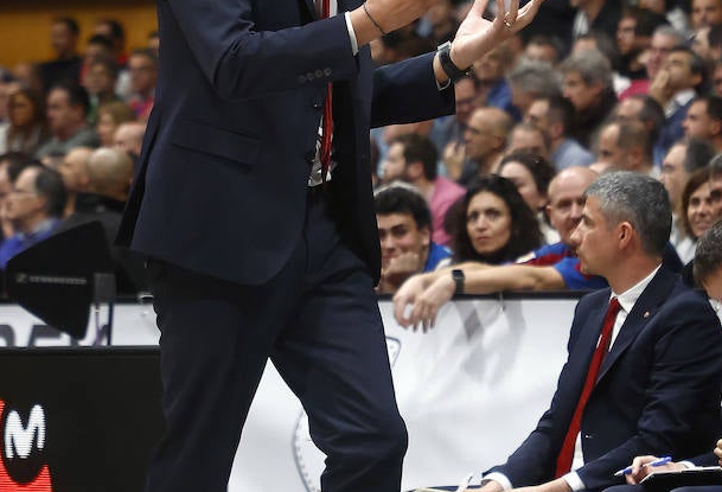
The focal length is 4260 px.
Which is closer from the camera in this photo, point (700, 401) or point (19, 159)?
point (700, 401)

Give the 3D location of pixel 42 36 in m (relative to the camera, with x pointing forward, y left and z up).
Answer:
(36.47, 2.73, 1.79)

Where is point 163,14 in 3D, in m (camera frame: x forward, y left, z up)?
(8.79, 0.41, 0.48)

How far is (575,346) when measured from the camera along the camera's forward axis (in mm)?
12877

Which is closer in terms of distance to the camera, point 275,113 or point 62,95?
point 275,113

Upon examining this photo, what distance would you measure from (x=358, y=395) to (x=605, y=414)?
403 centimetres

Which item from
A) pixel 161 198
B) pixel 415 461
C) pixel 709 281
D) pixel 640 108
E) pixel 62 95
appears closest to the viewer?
pixel 161 198

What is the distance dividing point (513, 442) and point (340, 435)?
18.5ft

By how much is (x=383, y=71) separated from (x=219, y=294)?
2.71ft

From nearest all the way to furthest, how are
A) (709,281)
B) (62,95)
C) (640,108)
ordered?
(709,281) < (640,108) < (62,95)

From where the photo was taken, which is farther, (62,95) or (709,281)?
(62,95)

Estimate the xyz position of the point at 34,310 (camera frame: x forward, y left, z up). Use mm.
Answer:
(15663, 1197, -235)

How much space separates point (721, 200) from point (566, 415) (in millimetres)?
2182

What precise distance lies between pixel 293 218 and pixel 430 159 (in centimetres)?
1166

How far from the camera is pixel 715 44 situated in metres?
23.1

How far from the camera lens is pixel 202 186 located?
8457 millimetres

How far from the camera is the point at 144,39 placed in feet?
115

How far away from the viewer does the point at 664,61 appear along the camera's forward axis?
22.4m

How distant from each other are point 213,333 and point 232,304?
0.07m

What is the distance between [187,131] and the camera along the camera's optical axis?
335 inches

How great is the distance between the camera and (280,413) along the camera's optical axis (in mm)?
15246

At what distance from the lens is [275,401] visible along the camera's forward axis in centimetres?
1528

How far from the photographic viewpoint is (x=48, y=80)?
31.8 m
